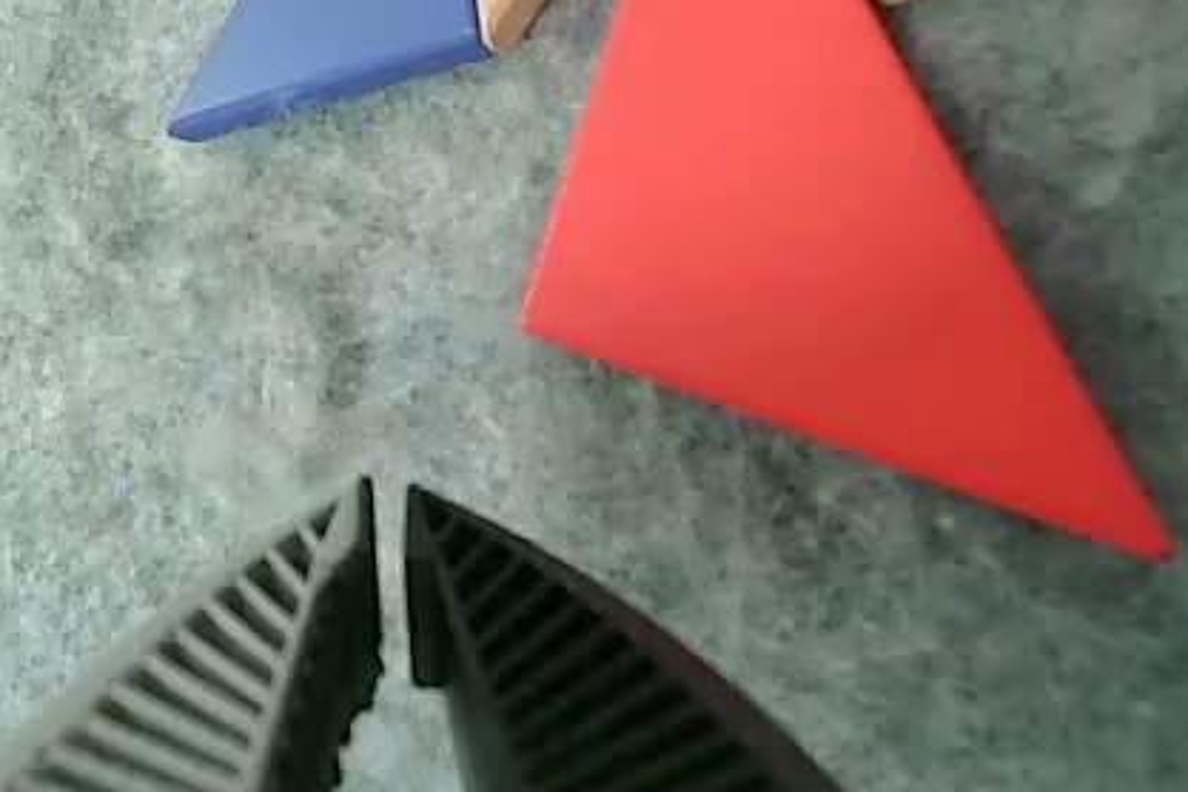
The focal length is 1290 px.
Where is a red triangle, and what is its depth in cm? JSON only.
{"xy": [773, 243], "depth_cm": 11.9}
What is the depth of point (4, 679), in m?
0.156
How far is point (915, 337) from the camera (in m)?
0.113
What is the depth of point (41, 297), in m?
0.157
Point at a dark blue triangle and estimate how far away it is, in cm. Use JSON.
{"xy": [357, 1], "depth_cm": 13.8}
